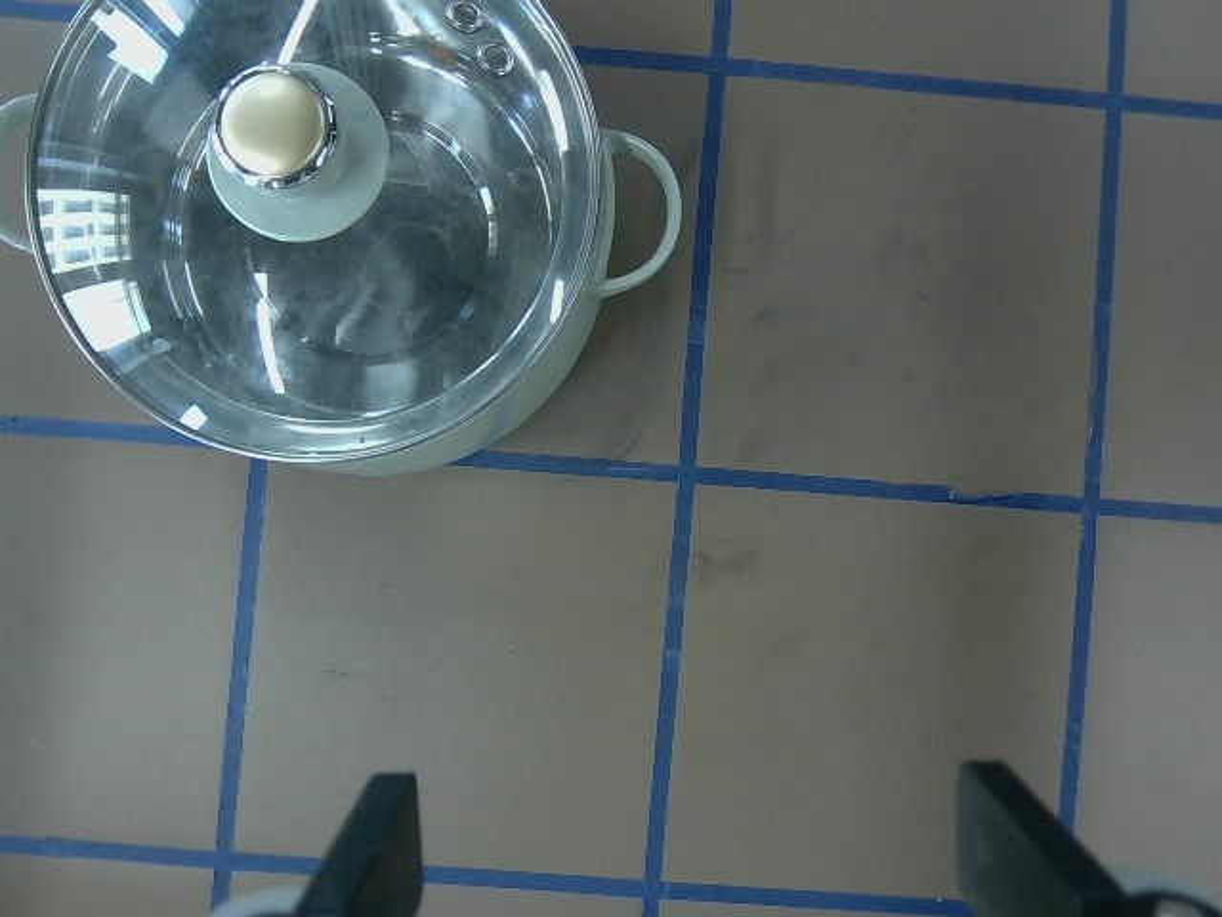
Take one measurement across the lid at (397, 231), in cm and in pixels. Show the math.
Physical size ~ 23.5 cm
Opposite edges: (35, 231), (592, 231)
Apparent size = 592 - 35 = 557 px
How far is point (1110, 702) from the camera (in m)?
0.51
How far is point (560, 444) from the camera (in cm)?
50.3
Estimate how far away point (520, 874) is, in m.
0.50
